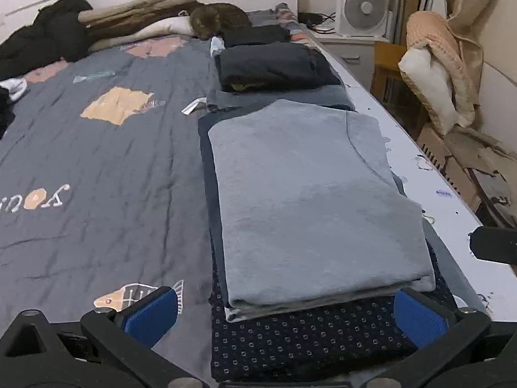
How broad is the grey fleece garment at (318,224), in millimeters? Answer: 195 mm
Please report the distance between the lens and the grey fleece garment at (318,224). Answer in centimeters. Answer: 34.9 cm
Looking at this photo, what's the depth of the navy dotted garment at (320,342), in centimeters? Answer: 30.4 cm
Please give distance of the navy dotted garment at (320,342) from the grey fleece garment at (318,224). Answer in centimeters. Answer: 12.0 cm
